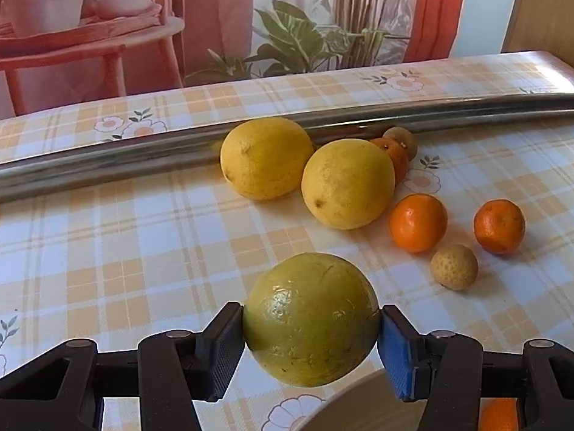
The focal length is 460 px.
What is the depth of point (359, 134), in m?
0.354
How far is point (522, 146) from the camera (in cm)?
38.9
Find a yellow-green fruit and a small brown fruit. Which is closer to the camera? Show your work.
Yellow-green fruit: pixel (311, 317), depth ≈ 12.3 cm
Small brown fruit: pixel (454, 265), depth ≈ 25.1 cm
Compare the depths: 12.3 < 25.1
Answer: yellow-green fruit
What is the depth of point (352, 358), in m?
0.128
